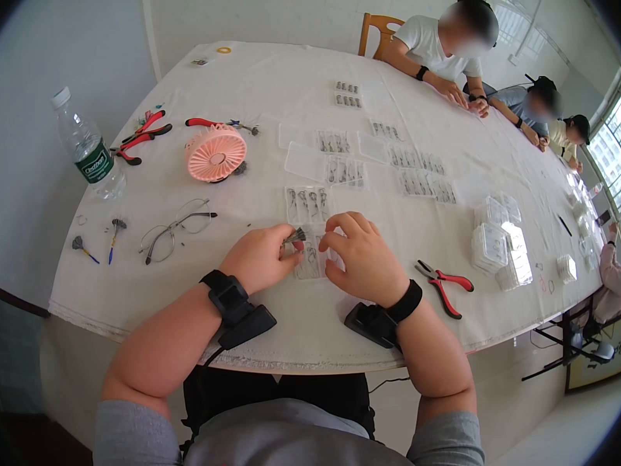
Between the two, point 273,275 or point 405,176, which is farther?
point 405,176

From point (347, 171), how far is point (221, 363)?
36.0 centimetres

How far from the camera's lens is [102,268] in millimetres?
259

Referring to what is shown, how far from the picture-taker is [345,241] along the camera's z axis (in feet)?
0.893

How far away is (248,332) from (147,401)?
0.163 meters

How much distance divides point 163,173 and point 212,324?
28.3 centimetres

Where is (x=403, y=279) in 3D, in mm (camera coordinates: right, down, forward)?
(108, 54, 258)

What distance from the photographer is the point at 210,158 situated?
0.288 meters

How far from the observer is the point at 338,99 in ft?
1.715

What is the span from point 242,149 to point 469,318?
44.8 cm

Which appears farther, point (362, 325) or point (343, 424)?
point (343, 424)

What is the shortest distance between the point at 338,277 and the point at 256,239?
0.106m

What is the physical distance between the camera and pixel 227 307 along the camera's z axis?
23.0 centimetres

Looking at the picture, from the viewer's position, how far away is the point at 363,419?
390mm

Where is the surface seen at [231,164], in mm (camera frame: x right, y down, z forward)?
(-115, -100, 326)

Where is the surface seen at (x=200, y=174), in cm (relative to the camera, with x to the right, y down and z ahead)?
(-15.6, -8.2, 30.4)

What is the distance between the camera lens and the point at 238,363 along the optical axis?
0.251 meters

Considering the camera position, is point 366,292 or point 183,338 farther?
point 366,292

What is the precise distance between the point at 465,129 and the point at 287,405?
886mm

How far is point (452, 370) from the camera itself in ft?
0.718

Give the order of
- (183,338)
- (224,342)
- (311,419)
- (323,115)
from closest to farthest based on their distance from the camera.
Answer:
(183,338), (224,342), (311,419), (323,115)

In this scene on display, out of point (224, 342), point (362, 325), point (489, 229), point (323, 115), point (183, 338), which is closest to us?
point (183, 338)

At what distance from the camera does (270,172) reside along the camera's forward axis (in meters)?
0.384
